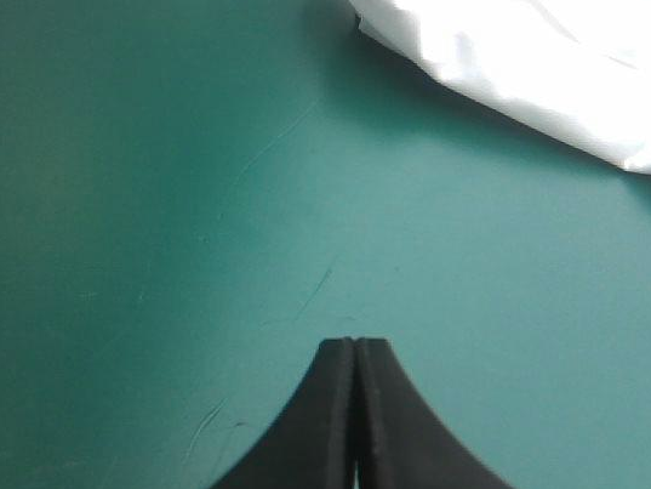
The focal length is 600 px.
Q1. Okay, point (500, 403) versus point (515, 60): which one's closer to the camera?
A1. Point (500, 403).

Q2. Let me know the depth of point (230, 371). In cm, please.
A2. 28.1 cm.

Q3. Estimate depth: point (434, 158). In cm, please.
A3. 34.8 cm.

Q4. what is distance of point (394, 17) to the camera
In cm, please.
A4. 34.0 cm.

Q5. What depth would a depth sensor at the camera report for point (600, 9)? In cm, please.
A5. 38.7 cm.

